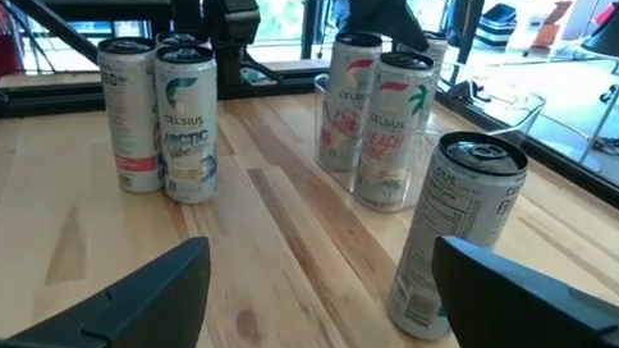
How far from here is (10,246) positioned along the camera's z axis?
14.13 inches

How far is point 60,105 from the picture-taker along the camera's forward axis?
590mm

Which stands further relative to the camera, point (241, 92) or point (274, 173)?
point (241, 92)

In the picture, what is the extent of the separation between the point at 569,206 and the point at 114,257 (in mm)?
512

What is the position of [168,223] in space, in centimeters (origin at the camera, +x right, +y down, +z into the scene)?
(-14.2, 4.9, 41.0)

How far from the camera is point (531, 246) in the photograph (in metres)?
0.440

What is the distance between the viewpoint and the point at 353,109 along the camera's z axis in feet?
1.534

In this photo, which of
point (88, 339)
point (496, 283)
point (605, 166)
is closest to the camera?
point (88, 339)

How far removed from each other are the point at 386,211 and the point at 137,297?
0.413 metres

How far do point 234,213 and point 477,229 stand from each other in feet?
0.826

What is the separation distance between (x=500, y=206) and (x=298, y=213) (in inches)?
9.04

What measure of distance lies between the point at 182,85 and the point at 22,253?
0.207m

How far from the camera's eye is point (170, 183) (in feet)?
1.403

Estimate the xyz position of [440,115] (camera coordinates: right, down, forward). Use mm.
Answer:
(220, -98, 715)

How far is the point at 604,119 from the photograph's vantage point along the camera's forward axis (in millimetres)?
2586

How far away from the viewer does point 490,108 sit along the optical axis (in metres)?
0.714

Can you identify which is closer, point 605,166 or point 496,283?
point 496,283

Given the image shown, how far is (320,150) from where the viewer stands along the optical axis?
20.26 inches

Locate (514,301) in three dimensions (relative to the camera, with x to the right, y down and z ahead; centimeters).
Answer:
(3.7, 2.3, 7.6)

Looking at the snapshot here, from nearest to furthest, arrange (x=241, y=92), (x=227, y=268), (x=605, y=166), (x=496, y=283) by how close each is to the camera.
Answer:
(x=496, y=283), (x=227, y=268), (x=241, y=92), (x=605, y=166)

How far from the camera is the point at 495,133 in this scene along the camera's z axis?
65.6cm

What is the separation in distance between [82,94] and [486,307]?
2.220ft
